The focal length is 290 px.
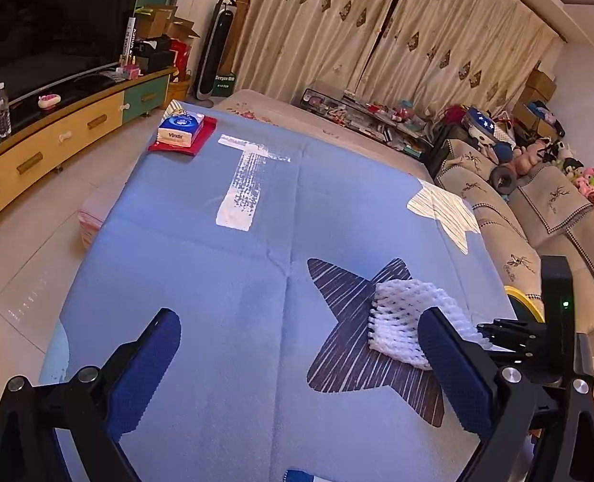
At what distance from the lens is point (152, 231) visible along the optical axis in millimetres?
265

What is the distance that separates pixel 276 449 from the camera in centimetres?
16.9

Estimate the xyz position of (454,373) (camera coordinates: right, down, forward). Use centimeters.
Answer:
(5.2, 4.4, 8.0)

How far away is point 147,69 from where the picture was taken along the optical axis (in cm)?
148.9

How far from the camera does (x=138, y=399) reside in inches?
2.89

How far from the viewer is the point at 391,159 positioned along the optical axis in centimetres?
219.6

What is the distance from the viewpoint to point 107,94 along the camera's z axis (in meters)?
1.19

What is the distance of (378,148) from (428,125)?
0.70 meters

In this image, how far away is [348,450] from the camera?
18.2cm

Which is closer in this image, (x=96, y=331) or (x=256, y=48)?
(x=96, y=331)

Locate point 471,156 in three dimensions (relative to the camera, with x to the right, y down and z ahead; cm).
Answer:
(135.4, -64.6, 191.8)

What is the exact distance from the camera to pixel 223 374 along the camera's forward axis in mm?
198

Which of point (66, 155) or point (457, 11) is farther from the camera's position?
point (457, 11)

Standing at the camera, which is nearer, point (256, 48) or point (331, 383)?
point (331, 383)

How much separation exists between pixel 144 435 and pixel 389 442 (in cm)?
18.8

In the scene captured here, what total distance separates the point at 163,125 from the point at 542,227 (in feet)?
7.08

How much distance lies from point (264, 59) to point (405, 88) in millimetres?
1398

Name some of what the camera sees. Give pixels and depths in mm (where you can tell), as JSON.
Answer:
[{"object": "red tray", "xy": [207, 132], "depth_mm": 425}, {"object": "sofa", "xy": [585, 224]}, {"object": "TV cabinet", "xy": [36, 147]}]
